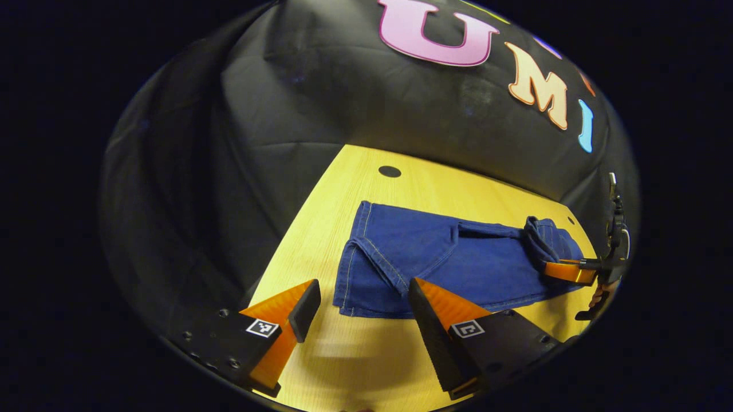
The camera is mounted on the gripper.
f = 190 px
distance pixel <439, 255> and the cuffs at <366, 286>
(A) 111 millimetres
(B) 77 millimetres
A
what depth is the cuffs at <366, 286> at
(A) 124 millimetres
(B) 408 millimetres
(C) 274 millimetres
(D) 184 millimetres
D
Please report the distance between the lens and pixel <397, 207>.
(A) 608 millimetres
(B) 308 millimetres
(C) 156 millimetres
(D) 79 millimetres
B
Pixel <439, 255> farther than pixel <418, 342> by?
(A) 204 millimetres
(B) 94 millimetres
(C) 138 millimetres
B
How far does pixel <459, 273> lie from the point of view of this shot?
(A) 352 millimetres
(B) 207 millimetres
B
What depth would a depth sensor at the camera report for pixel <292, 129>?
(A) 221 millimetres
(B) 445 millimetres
B
